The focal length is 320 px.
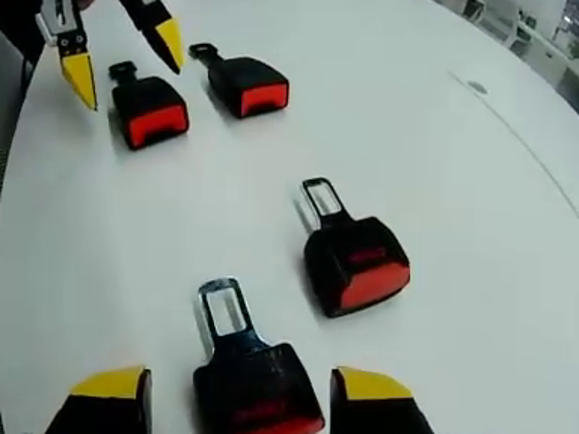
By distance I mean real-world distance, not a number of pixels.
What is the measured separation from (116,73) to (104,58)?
0.236ft

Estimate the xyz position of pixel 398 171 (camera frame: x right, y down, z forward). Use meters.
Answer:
(0.095, -0.040, 0.262)

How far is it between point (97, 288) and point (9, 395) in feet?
0.278

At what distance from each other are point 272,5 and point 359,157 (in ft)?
1.357

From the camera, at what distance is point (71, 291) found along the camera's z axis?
14.6 centimetres

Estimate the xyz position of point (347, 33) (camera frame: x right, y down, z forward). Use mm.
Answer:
(106, -293, 452)

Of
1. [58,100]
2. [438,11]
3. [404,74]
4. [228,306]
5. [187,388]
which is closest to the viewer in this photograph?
[187,388]

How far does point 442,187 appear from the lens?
10.38 inches

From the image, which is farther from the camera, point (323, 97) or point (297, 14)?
point (297, 14)

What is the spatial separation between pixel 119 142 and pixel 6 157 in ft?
0.438

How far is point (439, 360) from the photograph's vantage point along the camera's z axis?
0.166m

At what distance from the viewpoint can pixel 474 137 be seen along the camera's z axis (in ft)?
1.127

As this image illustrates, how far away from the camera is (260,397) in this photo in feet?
0.374

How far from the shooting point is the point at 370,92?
1.127 ft

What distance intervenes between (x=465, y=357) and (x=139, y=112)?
27.8cm

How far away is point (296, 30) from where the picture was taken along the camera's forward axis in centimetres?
42.4

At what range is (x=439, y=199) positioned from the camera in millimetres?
252

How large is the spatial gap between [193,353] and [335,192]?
137mm

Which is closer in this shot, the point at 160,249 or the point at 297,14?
the point at 160,249

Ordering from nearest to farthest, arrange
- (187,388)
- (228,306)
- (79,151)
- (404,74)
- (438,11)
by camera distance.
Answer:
(187,388) → (228,306) → (79,151) → (404,74) → (438,11)

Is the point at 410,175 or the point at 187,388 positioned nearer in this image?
the point at 187,388

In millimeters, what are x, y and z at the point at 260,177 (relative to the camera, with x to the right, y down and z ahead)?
(-20, -28, 226)

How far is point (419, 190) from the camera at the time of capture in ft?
0.829
